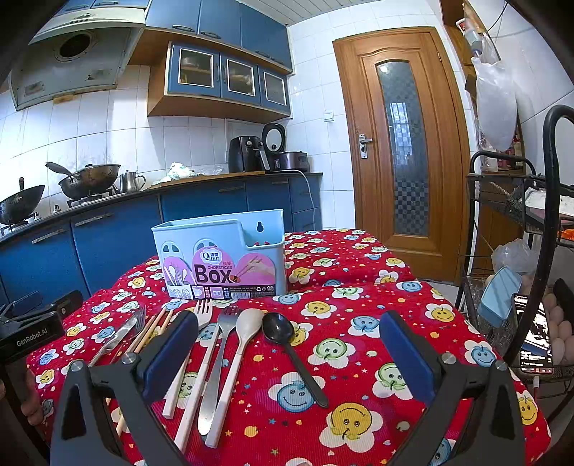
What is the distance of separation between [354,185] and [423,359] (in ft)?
5.20

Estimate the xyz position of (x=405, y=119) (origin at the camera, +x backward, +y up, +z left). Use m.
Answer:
(-1.134, 0.864, -0.785)

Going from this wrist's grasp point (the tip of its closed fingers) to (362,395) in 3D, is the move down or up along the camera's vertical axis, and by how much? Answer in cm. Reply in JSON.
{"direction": "down", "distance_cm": 6.4}

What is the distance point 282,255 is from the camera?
0.28m

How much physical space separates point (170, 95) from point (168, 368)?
128.9cm

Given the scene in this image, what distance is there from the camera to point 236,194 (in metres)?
1.06

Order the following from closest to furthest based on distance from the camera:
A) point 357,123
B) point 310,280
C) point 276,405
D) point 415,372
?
point 415,372, point 276,405, point 310,280, point 357,123

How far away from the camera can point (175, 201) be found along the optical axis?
2.617ft

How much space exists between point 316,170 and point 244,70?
0.98m

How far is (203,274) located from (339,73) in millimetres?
1753

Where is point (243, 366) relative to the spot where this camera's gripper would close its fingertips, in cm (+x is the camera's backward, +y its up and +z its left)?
(-3.4, -6.2, 3.8)

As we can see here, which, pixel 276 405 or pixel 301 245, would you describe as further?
pixel 301 245

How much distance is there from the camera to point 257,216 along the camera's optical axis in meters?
0.32

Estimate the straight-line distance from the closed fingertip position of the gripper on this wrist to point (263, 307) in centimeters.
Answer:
13.2

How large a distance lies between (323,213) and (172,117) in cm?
136.2

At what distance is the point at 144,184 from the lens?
3.313 feet

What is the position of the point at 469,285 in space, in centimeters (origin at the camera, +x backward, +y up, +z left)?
(-32.2, -7.2, -36.0)

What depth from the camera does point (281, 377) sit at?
148 millimetres

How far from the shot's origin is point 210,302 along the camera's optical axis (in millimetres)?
275

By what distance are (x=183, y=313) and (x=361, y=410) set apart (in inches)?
4.86

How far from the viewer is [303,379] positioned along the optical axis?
141 millimetres

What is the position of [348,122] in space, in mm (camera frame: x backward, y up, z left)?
(-1362, 916, -441)

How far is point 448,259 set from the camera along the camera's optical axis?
4.027 ft

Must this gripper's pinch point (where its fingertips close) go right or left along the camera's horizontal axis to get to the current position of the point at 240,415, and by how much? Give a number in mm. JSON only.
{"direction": "left", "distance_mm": 32}

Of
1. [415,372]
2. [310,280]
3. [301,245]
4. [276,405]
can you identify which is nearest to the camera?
[415,372]

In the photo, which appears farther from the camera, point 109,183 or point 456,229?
point 456,229
